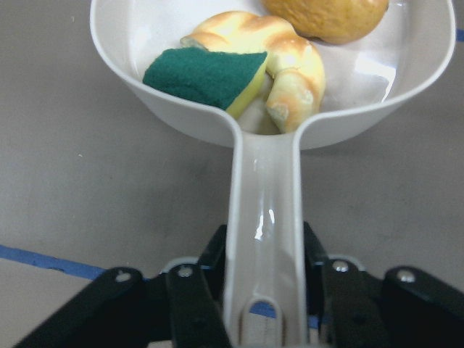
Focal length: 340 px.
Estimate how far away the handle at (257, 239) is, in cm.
13.4
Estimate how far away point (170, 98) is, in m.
0.154
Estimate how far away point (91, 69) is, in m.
0.281
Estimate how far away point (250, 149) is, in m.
0.151
